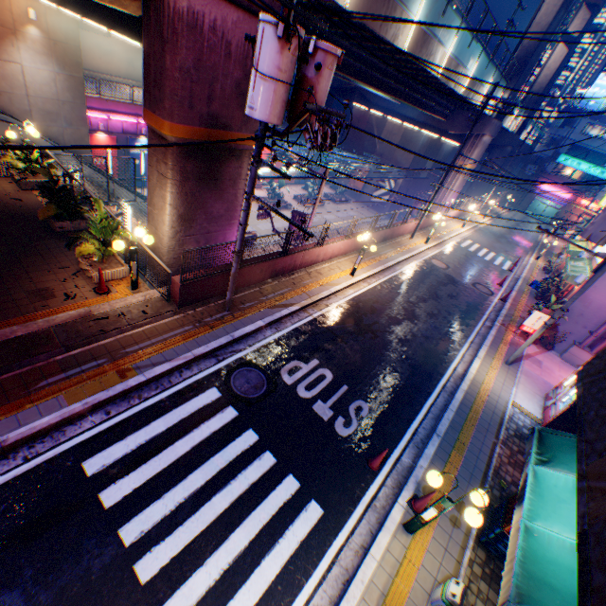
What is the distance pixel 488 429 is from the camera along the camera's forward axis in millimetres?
9891

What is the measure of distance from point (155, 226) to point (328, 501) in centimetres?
968

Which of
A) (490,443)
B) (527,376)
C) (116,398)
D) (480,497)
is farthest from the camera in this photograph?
(527,376)

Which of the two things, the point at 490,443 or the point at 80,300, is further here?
the point at 490,443

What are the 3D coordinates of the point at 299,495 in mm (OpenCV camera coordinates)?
(-75, 4352, 6844)

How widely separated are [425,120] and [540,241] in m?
20.8

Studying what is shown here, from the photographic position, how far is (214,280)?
10.4 m

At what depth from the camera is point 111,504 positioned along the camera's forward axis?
226 inches

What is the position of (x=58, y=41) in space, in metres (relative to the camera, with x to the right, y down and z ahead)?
(-14.07, -15.05, 17.42)

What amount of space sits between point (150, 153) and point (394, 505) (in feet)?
38.3

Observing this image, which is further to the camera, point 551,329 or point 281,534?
point 551,329

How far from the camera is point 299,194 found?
143 feet

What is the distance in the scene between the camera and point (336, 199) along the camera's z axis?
148 feet

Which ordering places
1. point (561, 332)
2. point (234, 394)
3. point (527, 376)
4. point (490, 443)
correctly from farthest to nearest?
point (561, 332)
point (527, 376)
point (490, 443)
point (234, 394)

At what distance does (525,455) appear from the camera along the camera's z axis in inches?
239

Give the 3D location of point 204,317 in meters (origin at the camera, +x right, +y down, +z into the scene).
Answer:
(-3.25, 0.49, 10.05)

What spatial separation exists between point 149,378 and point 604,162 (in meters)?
67.8

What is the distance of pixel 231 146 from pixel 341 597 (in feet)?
38.2

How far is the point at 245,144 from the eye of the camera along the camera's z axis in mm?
10031

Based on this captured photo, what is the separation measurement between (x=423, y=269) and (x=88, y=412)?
1856 centimetres

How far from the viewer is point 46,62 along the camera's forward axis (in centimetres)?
1758

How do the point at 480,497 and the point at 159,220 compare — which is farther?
the point at 159,220

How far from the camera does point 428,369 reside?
11.7 metres
